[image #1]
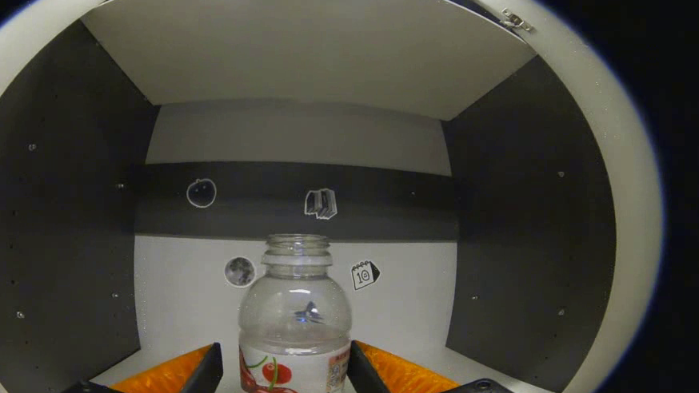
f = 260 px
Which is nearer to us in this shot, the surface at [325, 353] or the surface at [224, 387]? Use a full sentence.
Comparing how far the surface at [325, 353] and the surface at [224, 387] are from the camera, the nearer is the surface at [325, 353].
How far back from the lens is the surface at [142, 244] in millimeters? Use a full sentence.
The camera is separated from the surface at [142, 244] by 247 millimeters.
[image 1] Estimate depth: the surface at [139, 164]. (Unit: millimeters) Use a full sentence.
In camera coordinates, the surface at [139, 164] has a depth of 264 millimeters.
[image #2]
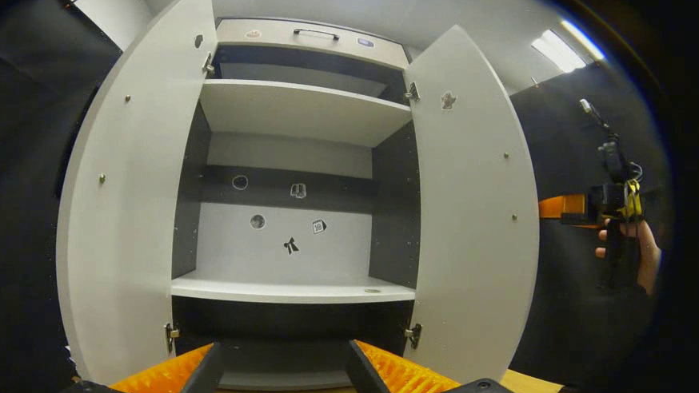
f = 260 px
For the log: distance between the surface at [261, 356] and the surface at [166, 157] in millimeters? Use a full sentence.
Between the surface at [261, 356] and the surface at [166, 157], the distance is 498 millimeters.
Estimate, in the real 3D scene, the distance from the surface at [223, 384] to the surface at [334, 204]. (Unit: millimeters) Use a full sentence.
The actual distance between the surface at [223, 384] and the surface at [334, 204] is close to 571 millimeters.
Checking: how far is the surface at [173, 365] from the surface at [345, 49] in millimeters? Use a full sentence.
The vector from the surface at [173, 365] to the surface at [345, 49] has a length of 706 millimeters.
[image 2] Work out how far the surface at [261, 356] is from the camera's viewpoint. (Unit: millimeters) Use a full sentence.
The surface at [261, 356] is at a depth of 442 millimeters.
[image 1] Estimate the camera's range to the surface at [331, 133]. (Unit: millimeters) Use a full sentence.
The camera is separated from the surface at [331, 133] by 354 millimeters.
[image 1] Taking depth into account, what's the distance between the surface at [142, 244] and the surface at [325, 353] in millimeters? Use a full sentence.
The distance separating the surface at [142, 244] and the surface at [325, 353] is roughly 294 millimeters.
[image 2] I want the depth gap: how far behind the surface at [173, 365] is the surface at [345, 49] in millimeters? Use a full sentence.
The surface at [345, 49] sits deeper in the scene than the surface at [173, 365], by 473 millimeters.
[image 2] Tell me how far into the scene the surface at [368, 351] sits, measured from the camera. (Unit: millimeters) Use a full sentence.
The estimated depth of the surface at [368, 351] from the camera is 123 millimeters.
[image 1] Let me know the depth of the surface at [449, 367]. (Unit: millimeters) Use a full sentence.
Relative to the camera, the surface at [449, 367] sits at a depth of 274 millimeters.
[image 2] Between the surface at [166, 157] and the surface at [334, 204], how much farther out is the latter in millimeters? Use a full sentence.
The additional distance from the camera to the surface at [334, 204], beyond the surface at [166, 157], is 434 millimeters.
